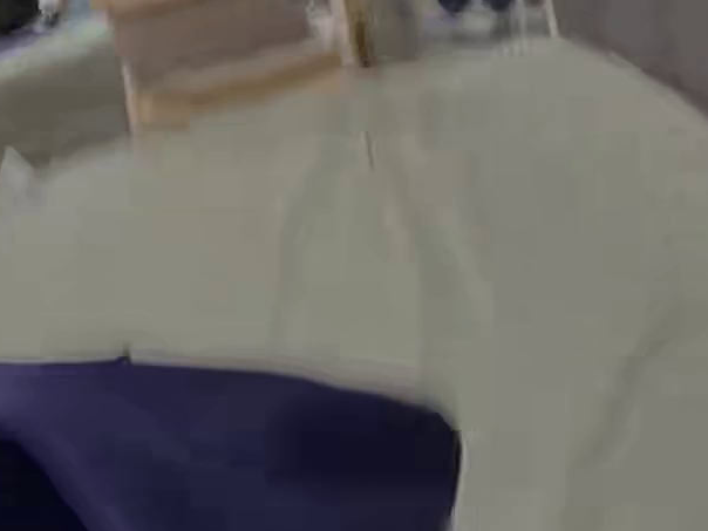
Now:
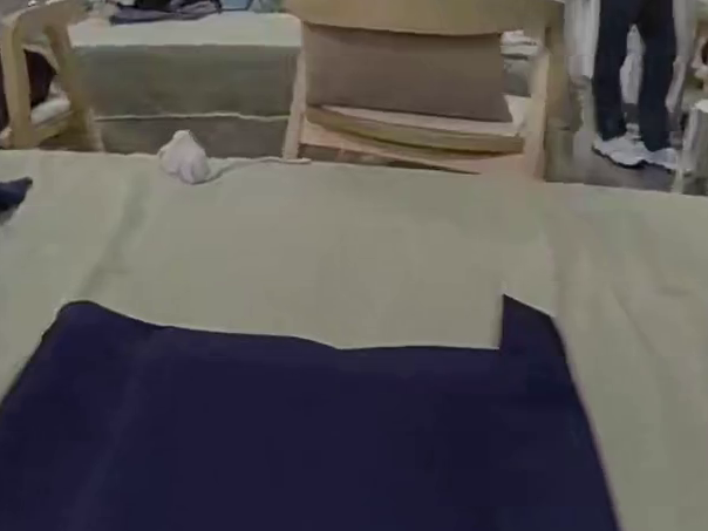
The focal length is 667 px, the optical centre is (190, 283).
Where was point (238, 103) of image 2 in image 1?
[89, 102]
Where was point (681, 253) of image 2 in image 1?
[463, 105]
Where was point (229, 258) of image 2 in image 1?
[49, 253]
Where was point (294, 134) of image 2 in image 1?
[134, 115]
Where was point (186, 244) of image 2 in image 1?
[17, 253]
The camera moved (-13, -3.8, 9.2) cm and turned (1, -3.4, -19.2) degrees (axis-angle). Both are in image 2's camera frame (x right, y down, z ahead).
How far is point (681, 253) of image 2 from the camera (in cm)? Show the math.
In image 1: (463, 105)
Lens distortion: too large to triangulate
Depth ≈ 59.6 cm
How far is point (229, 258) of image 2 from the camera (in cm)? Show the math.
In image 1: (49, 253)
Lens distortion: small
Corrected for the turn = (49, 253) rotated by (-1, 3.4, 19.2) degrees = (105, 227)
Disparity in x = 105 - 229 = -124 px
Pixels from centre = 105 - 190 = -85 px
Depth = (focal length · move right - pixels from centre · move ahead) / disparity = (667 · (-13) - (-85) · 9.2) / (-124) = (-8671 - (-782)) / (-124) = -7889 / (-124) = 63.6 cm
